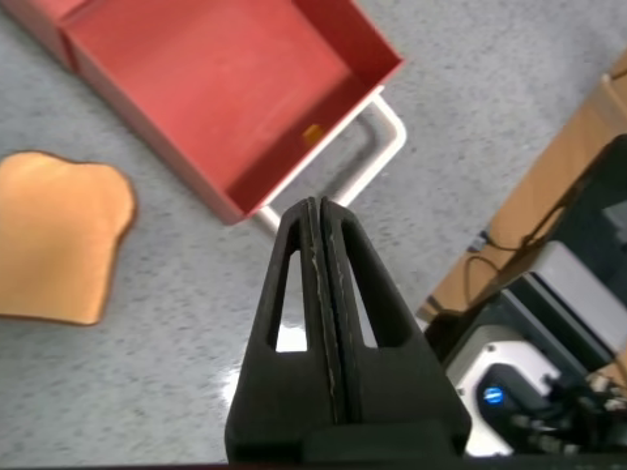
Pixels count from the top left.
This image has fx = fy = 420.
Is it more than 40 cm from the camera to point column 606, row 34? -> yes
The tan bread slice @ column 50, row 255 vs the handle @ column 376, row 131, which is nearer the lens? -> the tan bread slice
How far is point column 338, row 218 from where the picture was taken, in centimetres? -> about 10.6 cm
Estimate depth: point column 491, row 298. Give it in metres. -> about 0.497 m
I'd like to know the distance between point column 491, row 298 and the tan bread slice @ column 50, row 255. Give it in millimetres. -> about 447 mm
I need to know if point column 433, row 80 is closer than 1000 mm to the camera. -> yes
